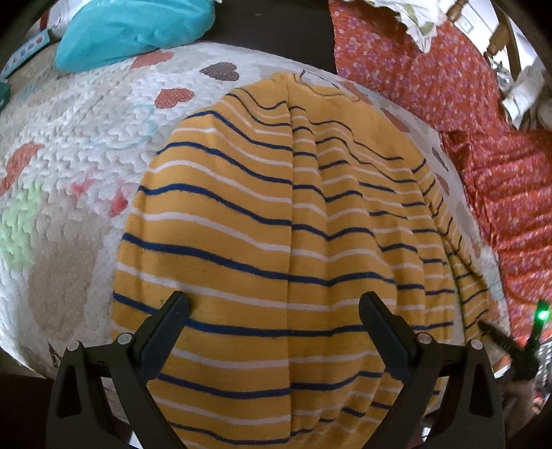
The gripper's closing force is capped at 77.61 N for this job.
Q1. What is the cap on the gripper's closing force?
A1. The closing force is capped at 77.61 N.

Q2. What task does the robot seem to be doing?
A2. It seems to be handling or folding a piece of clothing laid out on a soft surface.

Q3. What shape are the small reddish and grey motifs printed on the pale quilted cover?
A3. They are heart-shaped.

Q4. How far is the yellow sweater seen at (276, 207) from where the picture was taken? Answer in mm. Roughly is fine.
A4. ~167 mm

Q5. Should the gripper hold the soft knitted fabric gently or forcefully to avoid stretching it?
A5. Gently

